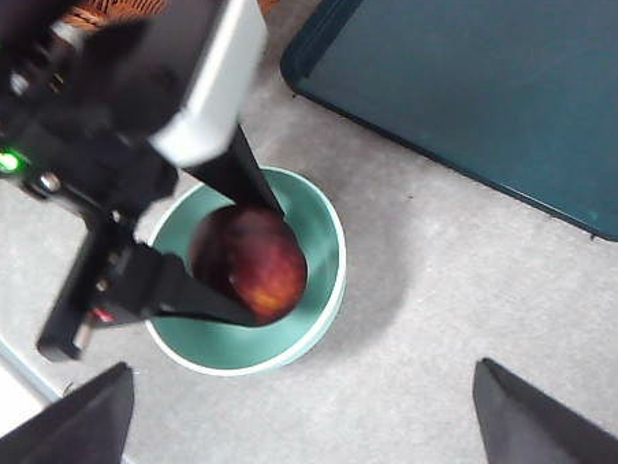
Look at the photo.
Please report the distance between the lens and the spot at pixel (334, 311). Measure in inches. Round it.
12 inches

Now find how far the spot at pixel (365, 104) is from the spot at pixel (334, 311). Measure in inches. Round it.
6 inches

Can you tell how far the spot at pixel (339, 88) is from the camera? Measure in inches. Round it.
17 inches

